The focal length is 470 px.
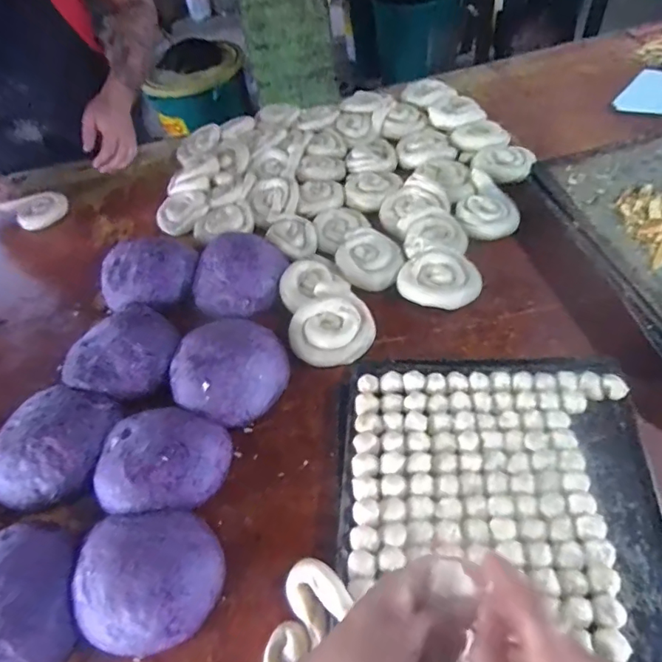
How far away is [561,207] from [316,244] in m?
0.391

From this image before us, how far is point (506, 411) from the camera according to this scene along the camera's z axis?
555 millimetres

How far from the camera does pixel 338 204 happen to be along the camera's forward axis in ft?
2.843

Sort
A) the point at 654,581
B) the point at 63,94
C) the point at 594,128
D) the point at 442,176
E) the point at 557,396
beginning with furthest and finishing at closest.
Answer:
the point at 63,94 > the point at 594,128 > the point at 442,176 > the point at 557,396 > the point at 654,581

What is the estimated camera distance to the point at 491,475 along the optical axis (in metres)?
0.518

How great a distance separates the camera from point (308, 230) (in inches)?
32.46

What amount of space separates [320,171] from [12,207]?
667mm

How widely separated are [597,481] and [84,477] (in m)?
0.612

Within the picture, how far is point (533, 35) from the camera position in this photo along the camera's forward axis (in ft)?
7.168

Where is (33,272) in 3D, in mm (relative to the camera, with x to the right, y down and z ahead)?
(-619, -122, 982)

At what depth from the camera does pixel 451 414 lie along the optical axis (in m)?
0.562

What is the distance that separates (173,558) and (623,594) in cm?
44.5

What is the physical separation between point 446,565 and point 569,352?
0.400 m

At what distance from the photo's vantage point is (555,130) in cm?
98.2

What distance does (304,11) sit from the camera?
171.0 centimetres

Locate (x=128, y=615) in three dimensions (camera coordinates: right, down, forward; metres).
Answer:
(-0.202, 0.284, 0.470)

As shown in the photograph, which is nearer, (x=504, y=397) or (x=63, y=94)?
(x=504, y=397)

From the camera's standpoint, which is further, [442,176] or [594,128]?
[594,128]

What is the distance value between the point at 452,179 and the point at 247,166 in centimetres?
40.1

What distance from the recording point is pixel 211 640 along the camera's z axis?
1.610 feet

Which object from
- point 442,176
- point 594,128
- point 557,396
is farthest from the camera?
point 594,128

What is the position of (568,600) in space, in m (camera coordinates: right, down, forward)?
(0.221, 0.250, 0.438)

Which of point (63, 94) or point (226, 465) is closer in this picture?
point (226, 465)
